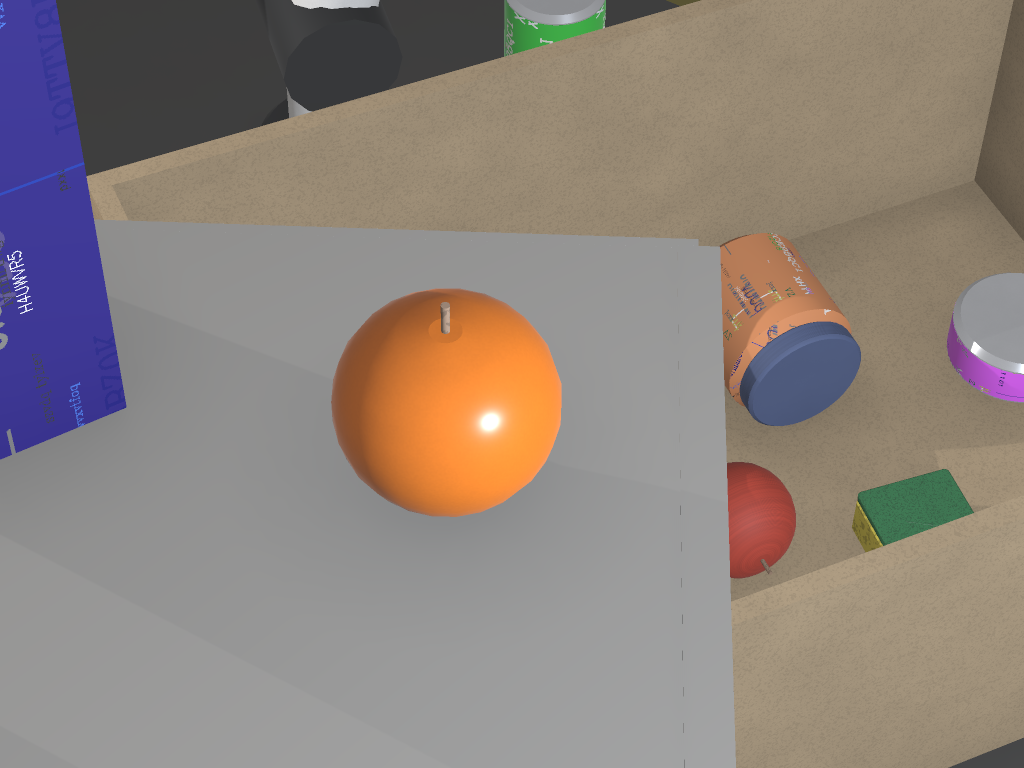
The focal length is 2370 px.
Determine whether point (419, 219) is located at a distance greater than 90 cm from the camera. Return a boolean.
True

Please tell me the depth of the jar at (781, 333) as seen from the camera. Round it. Tell me briefly.
Approximately 139 cm.

I'd like the distance from the camera to point (750, 569). Round it. Tell me briefly.
134 cm.

How much distance lies between the jar at (781, 333) and point (889, 393), point to point? Round it. Tell me briefly.
Approximately 11 cm.

what is distance of point (887, 505) to the camera
Round it. Answer in a sentence.
I'd estimate 136 cm.

Point (906, 177) closer than point (246, 221)? Return a boolean.
False

distance camera point (975, 130)
Round it. Tell me briefly.
Approximately 155 cm.

